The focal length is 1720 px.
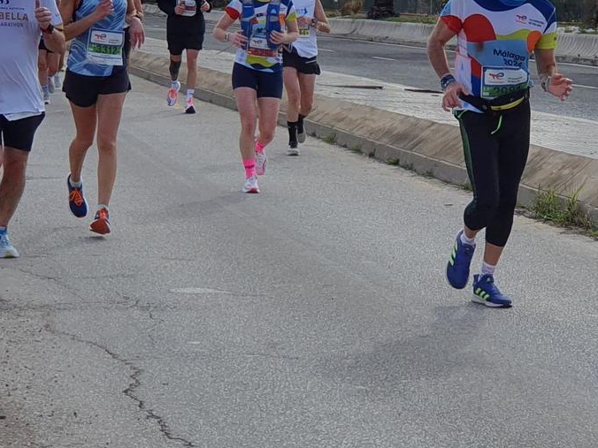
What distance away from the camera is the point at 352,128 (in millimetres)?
18723

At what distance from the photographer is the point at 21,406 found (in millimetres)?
6565

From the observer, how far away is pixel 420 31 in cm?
5245

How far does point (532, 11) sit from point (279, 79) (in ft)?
19.8

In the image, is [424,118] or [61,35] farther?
[424,118]

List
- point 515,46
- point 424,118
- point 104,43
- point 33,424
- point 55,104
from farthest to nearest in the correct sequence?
point 55,104 → point 424,118 → point 104,43 → point 515,46 → point 33,424

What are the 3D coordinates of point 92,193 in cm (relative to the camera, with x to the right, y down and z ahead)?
(-160, -24, 1346)

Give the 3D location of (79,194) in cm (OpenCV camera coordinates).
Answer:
(-145, -19, 1147)

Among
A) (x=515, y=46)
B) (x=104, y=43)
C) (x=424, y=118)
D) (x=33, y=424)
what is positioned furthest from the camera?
(x=424, y=118)

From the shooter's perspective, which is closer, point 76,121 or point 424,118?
point 76,121

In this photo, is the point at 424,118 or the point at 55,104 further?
the point at 55,104

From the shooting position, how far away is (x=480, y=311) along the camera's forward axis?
28.8ft

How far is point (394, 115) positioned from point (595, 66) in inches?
815

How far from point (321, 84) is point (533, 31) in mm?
16876

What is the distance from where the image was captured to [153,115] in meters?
22.1

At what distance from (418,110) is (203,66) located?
9954 millimetres

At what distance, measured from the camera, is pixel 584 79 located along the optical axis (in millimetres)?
32015

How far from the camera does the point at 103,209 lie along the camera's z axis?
1124cm

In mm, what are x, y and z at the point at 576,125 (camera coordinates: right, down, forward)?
(2987, -1067, 18468)

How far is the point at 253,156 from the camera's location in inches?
544

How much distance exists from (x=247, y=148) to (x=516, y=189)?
5.17 m

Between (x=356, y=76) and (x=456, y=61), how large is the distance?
2161 centimetres

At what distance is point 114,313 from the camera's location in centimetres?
855
